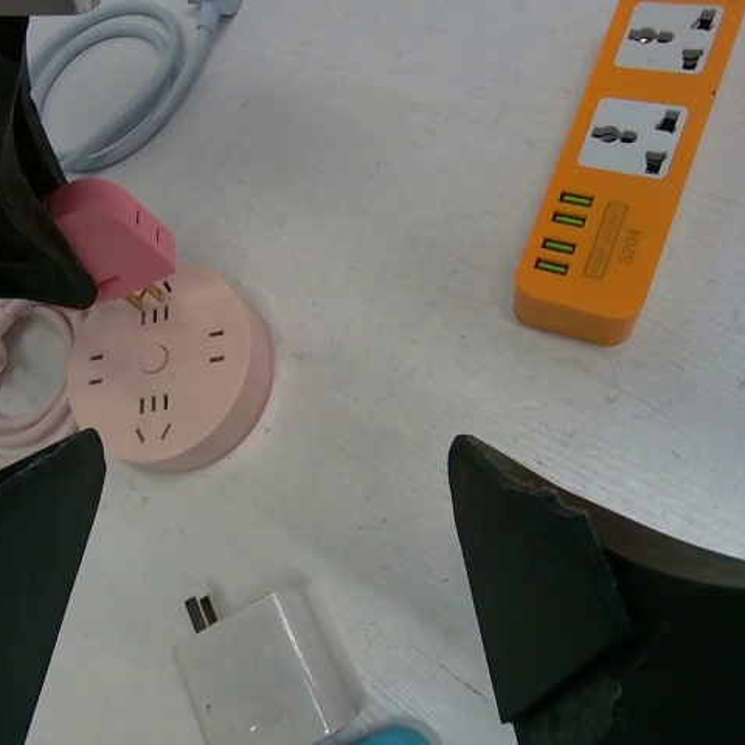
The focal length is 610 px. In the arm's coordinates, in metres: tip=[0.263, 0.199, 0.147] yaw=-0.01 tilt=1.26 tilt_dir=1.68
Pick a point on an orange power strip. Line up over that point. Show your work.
Orange power strip: pixel (607, 210)
Going straight down, the gripper lands at: (381, 517)
Error right in the image ≈ 0.103 m
Error up in the image ≈ 0.113 m
Image right, in the arm's axes = (cos(yaw), sin(yaw)) = (cos(-0.01), sin(-0.01)) = (1.000, -0.010)
Image up, in the arm's axes = (-sin(yaw), cos(yaw)) = (0.010, 1.000)
Move = error right · image right + error up · image up = 0.103 · (1.000, -0.010) + 0.113 · (0.010, 1.000) = (0.104, 0.112) m
Goal = tip + move = (0.263, 0.199) + (0.104, 0.112) = (0.367, 0.311) m
Distance to move = √(0.104² + 0.112²) = 0.153 m
Lined up before moving (within 0.02 m)? 0.153 ≥ 0.02, so no
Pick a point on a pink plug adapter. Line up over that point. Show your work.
Pink plug adapter: pixel (121, 244)
Going straight down, the gripper lands at: (381, 517)
Error right in the image ≈ -0.082 m
Error up in the image ≈ 0.098 m
Image right, in the arm's axes = (cos(yaw), sin(yaw)) = (cos(-0.01), sin(-0.01)) = (1.000, -0.010)
Image up, in the arm's axes = (-sin(yaw), cos(yaw)) = (0.010, 1.000)
Move = error right · image right + error up · image up = -0.082 · (1.000, -0.010) + 0.098 · (0.010, 1.000) = (-0.081, 0.099) m
Goal = tip + move = (0.263, 0.199) + (-0.081, 0.099) = (0.182, 0.298) m
Distance to move = √((-0.081)² + 0.099²) = 0.128 m
Lined up before moving (within 0.02 m)? 0.128 ≥ 0.02, so no
